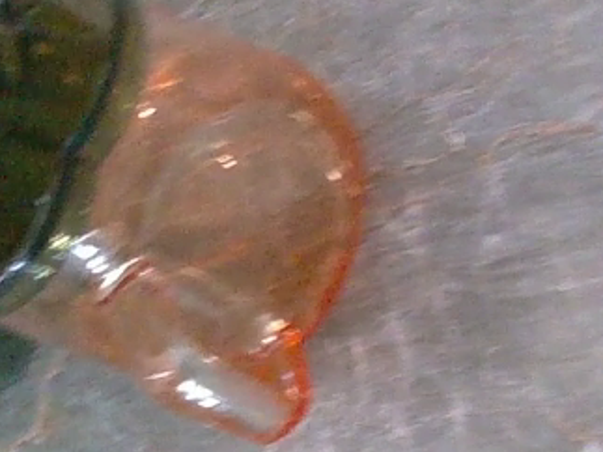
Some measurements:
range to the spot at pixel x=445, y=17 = 21.5 cm
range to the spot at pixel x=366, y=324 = 20.4 cm
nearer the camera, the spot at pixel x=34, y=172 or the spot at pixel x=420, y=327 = the spot at pixel x=34, y=172
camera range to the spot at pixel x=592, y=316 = 16.9 cm
